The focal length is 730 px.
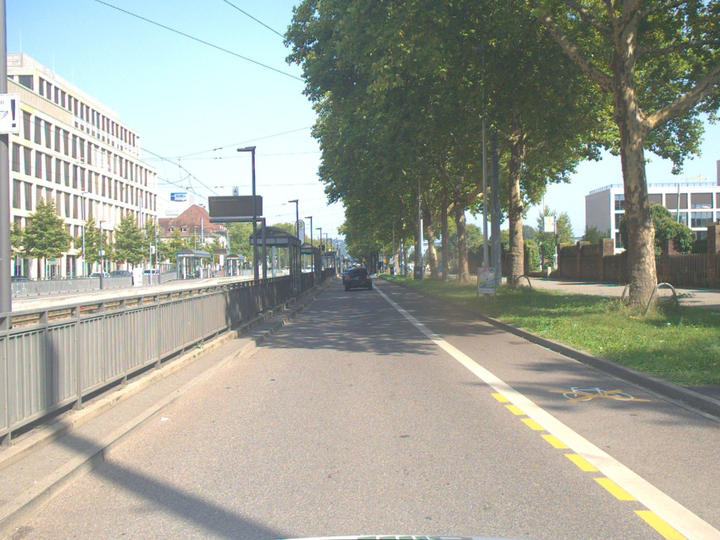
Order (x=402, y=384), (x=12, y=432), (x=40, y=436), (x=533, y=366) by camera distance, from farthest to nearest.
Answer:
(x=533, y=366)
(x=402, y=384)
(x=40, y=436)
(x=12, y=432)

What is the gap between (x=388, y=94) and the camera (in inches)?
556

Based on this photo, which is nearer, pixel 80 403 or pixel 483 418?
pixel 80 403

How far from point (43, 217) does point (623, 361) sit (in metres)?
68.1

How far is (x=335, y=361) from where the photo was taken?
1201 centimetres

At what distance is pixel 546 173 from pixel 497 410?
43.3 m

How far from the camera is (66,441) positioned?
6116 millimetres

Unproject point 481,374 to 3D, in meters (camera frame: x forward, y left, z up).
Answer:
(10.39, -1.74, -1.42)

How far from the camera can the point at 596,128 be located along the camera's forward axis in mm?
27724

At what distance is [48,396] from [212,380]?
3.87m

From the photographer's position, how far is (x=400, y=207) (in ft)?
247

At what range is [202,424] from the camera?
723 centimetres

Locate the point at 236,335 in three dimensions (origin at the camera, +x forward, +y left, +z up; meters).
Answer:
(15.10, 2.55, -1.28)

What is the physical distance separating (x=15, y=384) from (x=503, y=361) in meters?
8.01

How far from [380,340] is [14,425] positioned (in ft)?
34.3

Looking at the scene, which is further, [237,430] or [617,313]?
[617,313]

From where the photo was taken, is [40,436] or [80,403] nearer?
[40,436]

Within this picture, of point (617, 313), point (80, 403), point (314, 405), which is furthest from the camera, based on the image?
point (617, 313)

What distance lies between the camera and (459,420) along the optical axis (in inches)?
291

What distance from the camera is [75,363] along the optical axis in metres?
6.78

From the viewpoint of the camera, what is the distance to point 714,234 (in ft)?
101

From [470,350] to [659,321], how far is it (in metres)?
5.28

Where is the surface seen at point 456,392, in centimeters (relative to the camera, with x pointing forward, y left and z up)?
(910, -121, -146)
